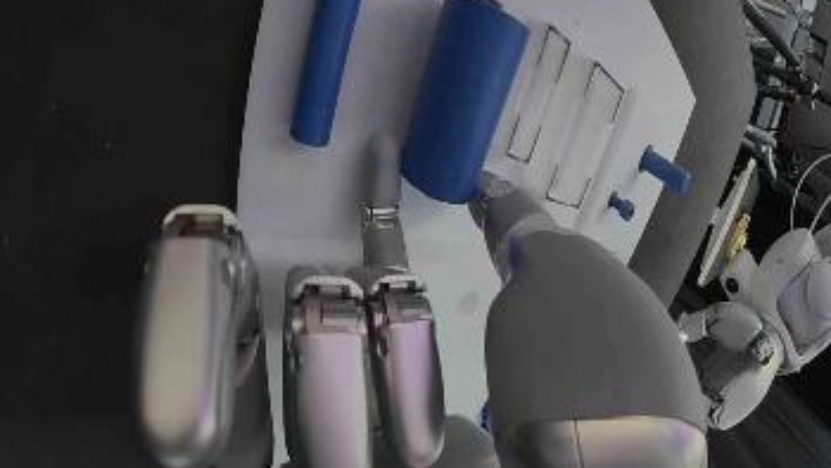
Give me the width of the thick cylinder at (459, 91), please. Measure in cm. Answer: Around 3.1cm across.
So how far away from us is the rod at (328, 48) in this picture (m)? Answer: 0.090m.
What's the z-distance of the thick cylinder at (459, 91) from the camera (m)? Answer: About 0.107m from the camera.
